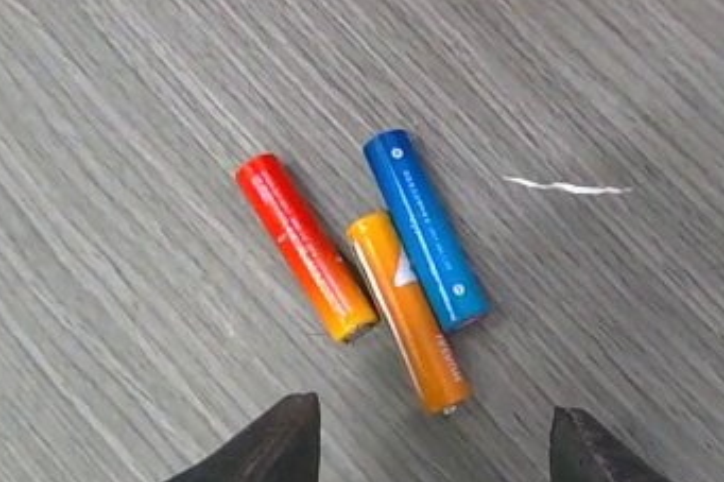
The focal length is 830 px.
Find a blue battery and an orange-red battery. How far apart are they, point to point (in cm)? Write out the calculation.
Blue battery: pixel (417, 213), depth: about 16.7 cm
Orange-red battery: pixel (313, 257), depth: about 17.0 cm
Offset in the image plane: about 2.3 cm
Depth offset = 17.0 - 16.7 = 0.3 cm
Straight-line distance = sqrt(offset in the image plane^2 + depth offset^2) = sqrt(2.3^2 + 0.3^2) = 2.3 cm
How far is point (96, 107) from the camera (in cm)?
18.9
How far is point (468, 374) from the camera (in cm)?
17.2
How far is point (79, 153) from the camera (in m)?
0.189
